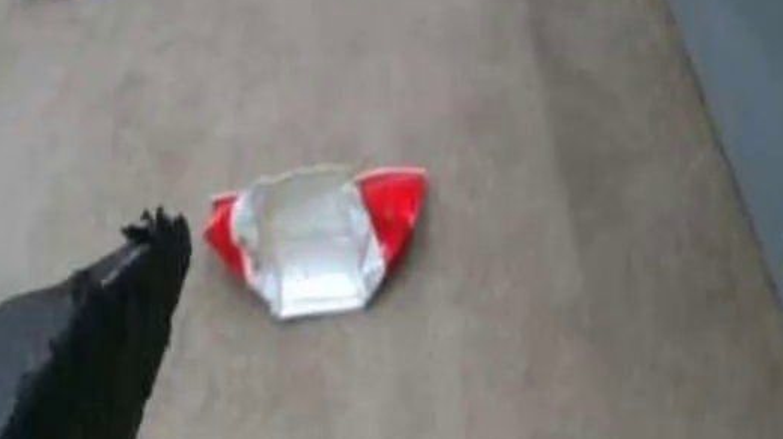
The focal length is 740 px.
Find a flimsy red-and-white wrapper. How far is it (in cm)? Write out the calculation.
Position in the image: (310, 238)
Edges: (219, 253), (412, 229)
Size in the image = √((412 − 219)² + (253 − 229)²) = 194 px
Actual size ≈ 13.5 cm
Distance = focal length × actual size ÷ size in the image = 740 × 13.5 ÷ 194 = 51.5 cm
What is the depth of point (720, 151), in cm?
53.0
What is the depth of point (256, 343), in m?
0.50
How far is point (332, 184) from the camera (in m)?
0.48
